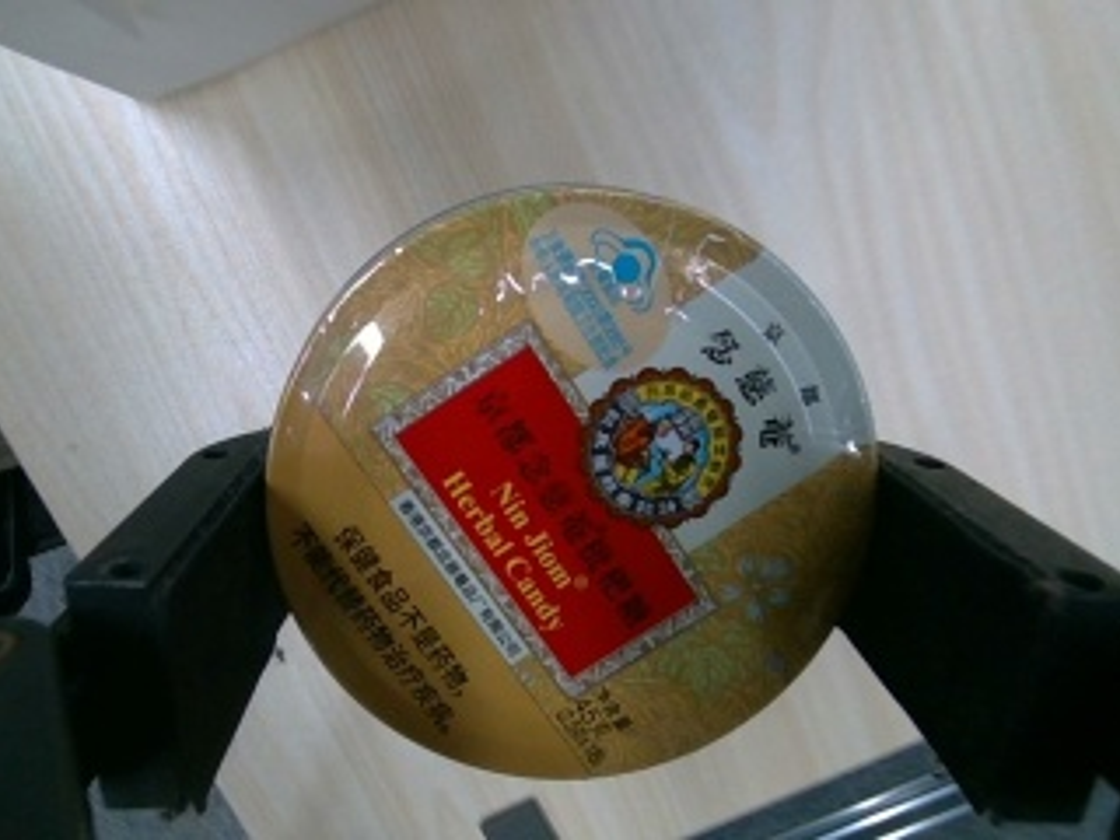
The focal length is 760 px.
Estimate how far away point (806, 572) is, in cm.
8.5
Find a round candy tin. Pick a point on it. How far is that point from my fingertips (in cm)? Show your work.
Where the fingertips would meet: pixel (542, 464), depth ≈ 11.2 cm
Round candy tin: pixel (572, 463), depth ≈ 8.1 cm
Ahead = object depth - fingertip depth = 8.1 - 11.2 = -3.1 cm
Right of the fingertips ≈ 0.1 cm
Down from the fingertips ≈ -0.2 cm
Distance = √(ahead² + right² + down²) = √((-3.1)² + 0.1² + (-0.2)²) = 3.1 cm
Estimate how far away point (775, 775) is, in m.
0.272
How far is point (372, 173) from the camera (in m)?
0.214
